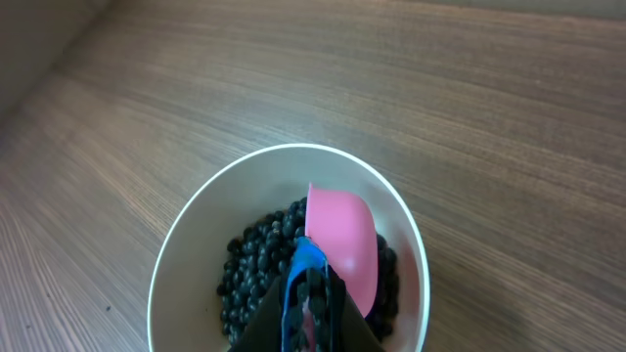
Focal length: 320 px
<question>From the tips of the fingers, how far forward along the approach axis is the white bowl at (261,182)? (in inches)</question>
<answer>5.4 inches along the approach axis.</answer>
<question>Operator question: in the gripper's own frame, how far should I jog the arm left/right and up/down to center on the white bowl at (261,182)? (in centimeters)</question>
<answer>Move the gripper 3.6 centimeters to the left and 3.0 centimeters down.</answer>
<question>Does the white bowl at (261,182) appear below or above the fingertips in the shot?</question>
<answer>In the shot, the white bowl at (261,182) is above the fingertips.</answer>
